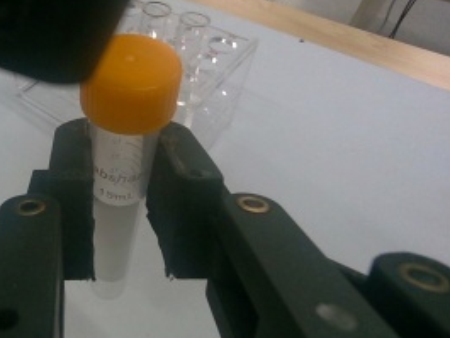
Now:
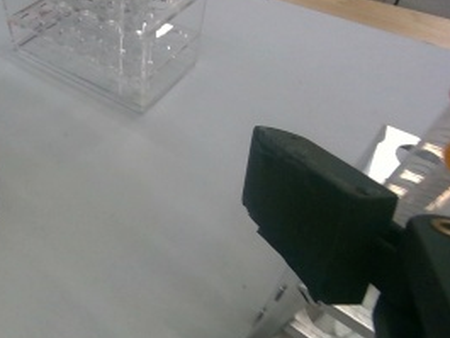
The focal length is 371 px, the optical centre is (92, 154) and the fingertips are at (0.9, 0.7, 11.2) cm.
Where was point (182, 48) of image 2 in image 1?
[223, 110]
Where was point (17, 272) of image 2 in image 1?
out of view
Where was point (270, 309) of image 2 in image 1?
out of view
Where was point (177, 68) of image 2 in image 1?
[214, 130]
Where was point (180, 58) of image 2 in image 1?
[220, 121]
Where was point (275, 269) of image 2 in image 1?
out of view
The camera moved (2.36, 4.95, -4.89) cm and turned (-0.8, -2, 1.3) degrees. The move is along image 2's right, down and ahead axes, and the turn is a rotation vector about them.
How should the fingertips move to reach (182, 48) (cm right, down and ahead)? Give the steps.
Same point in image 1: (223, 110)
Lens distortion: small
Without the rotation = (223, 110) rotated by (0.8, 2, -1.3) degrees = (237, 101)
Disparity in x = 237 - 182 = 55 px
Pixels from centre = 237 - 92 = 145 px
Depth = (focal length · move right - pixels from centre · move ahead) / disparity = (371 · 2.36 - 145 · (-4.89)) / 55 = (875.56 - (-709.05)) / 55 = 1584.61 / 55 = 28.8 cm
Right of the camera = (x - centre x) · depth / focal length = (182 - 92) · 28.8 / 371 = 7.0 cm
Down from the camera = (y - centre y) · depth / focal length = (48 - 154) · 28.8 / 371 = -8.2 cm
From the fingertips = (right, down, depth) - fingertips = (7.0, -8.2, 28.8) - (0.9, 0.7, 11.2) = (6.1, -8.9, 17.6) cm
Between the fingers? no
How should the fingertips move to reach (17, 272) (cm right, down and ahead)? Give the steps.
Same point in image 1: out of view, so can't triangulate
Estimated depth ≈ 21.2 cm
Right of the camera = (x - centre x) · depth / focal length = (17 - 92) · 21.2 / 371 = -4.3 cm
Down from the camera = (y - centre y) · depth / focal length = (272 - 154) · 21.2 / 371 = 6.7 cm
From the fingertips = (right, down, depth) - fingertips = (-4.3, 6.7, 21.2) - (0.9, 0.7, 11.2) = (-5.2, 6.0, 10.0) cm
Between the fingers? no
